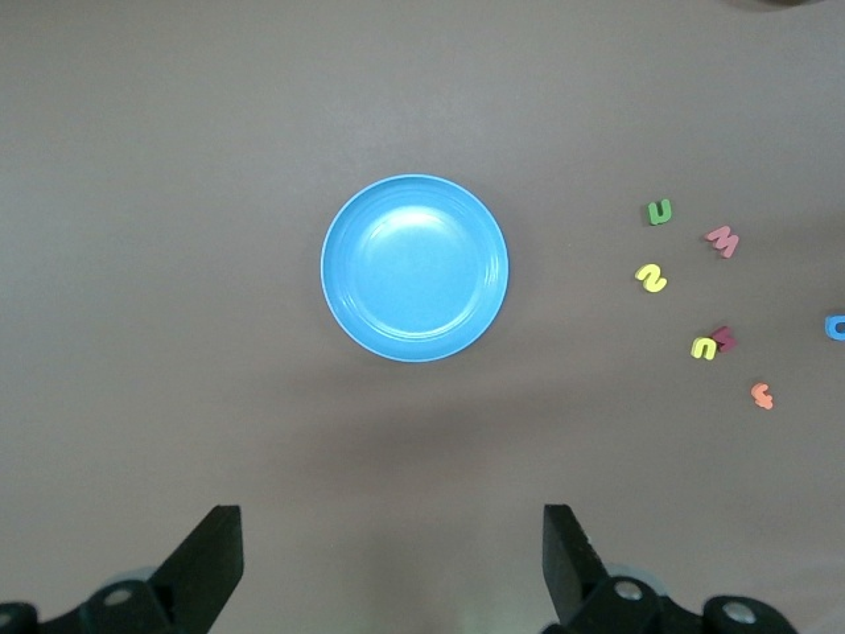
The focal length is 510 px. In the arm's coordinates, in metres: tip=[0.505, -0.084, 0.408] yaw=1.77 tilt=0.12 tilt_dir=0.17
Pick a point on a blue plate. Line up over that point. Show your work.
Blue plate: pixel (415, 254)
Going straight down, the gripper lands at: (418, 304)
Error right in the picture ≈ -0.002 m
Error up in the picture ≈ 0.054 m
Picture right, in the arm's axes = (cos(yaw), sin(yaw)) = (cos(1.77), sin(1.77)) = (-0.198, 0.980)
Picture up, in the arm's axes = (-sin(yaw), cos(yaw)) = (-0.980, -0.198)
Move = error right * picture right + error up * picture up = -0.002 * (-0.198, 0.980) + 0.054 * (-0.980, -0.198) = (-0.053, -0.013) m
New position = tip + move = (0.505, -0.084) + (-0.053, -0.013) = (0.452, -0.097) m
Length of the move = sqrt((-0.053)^2 + (-0.013)^2) = 0.055 m
Lined up before the move (within 0.02 m)? 0.055 >= 0.02, so no
